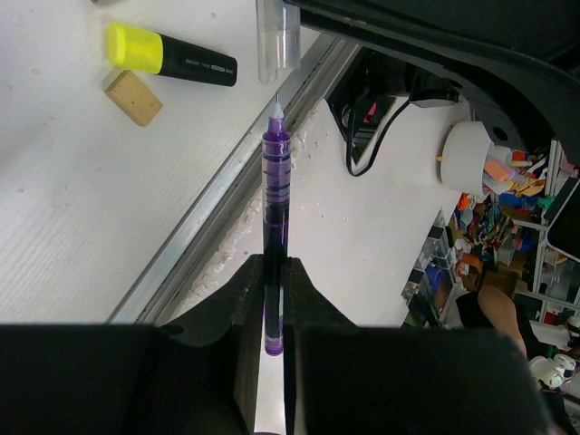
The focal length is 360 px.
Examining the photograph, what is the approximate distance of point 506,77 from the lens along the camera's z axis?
0.104 metres

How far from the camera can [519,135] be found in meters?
0.136

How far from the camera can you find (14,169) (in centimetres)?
21.0

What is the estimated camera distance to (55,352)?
0.032m

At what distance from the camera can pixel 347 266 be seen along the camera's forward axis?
0.552 m

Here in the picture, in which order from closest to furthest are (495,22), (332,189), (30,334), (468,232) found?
(30,334) < (495,22) < (332,189) < (468,232)

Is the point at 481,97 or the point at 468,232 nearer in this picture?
the point at 481,97

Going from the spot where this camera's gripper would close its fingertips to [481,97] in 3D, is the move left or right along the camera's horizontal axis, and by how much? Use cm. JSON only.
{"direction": "right", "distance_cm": 7.8}

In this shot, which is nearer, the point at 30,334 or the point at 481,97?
the point at 30,334

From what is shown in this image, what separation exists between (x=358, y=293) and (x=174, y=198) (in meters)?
0.401

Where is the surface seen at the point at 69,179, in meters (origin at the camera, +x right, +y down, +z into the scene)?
(-0.144, -0.029, 0.233)

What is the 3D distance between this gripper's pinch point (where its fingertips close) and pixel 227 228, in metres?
0.209

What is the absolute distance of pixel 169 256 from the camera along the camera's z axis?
0.309 metres

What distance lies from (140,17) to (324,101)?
222 millimetres

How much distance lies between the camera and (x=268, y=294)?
14.4 cm

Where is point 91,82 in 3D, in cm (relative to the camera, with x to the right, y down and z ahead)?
(-12.8, -9.2, 22.9)

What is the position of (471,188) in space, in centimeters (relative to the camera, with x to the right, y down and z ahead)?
(37.9, -7.0, 72.0)

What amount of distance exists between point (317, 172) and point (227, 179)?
137 millimetres

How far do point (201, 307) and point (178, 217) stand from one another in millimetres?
226

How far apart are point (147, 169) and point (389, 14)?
0.226 metres

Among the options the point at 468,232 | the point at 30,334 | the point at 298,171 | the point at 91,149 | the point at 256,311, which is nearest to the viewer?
the point at 30,334

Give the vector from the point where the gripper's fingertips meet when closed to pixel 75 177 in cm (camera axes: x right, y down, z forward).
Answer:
(-13.6, -4.8, 8.6)

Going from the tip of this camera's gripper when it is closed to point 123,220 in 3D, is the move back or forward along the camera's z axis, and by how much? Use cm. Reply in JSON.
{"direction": "forward", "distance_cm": 11.9}

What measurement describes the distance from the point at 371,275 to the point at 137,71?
0.497 metres

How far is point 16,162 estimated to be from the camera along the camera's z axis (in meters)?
0.210

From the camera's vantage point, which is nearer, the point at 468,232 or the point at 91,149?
the point at 91,149

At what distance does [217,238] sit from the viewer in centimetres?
34.8
